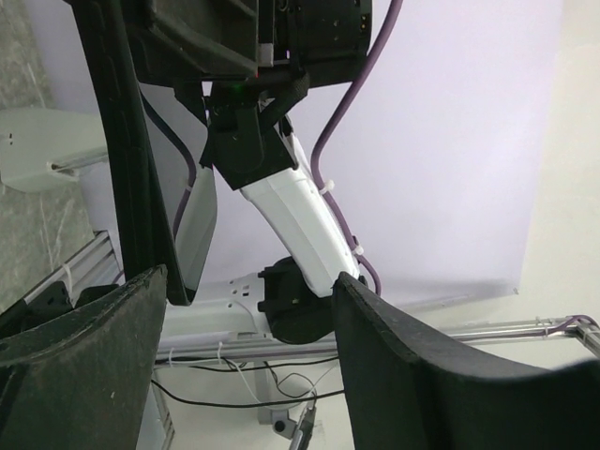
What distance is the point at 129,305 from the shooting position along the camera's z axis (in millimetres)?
105

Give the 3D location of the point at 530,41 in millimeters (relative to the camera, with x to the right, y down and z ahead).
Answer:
(402, -322, 743)

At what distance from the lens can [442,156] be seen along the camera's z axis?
80.7 centimetres

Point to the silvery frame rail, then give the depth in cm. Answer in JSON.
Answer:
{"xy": [89, 262], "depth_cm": 70.7}

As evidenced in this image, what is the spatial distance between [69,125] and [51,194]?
0.16 m

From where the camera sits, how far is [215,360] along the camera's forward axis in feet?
2.78

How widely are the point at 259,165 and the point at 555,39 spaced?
2.345ft

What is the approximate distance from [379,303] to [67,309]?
0.62 metres

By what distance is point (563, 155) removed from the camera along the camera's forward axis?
86.2 centimetres

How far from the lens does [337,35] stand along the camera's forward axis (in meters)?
0.26

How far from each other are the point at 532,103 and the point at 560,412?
887 millimetres

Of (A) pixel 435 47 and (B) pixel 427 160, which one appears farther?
(B) pixel 427 160

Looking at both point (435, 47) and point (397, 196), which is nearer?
point (435, 47)

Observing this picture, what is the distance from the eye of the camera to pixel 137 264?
5.74 inches

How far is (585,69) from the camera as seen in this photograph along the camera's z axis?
796 mm

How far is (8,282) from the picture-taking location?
50.4cm

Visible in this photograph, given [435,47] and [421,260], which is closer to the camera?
[435,47]

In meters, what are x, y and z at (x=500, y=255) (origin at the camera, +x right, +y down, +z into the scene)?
(0.434, 0.067, 0.919)
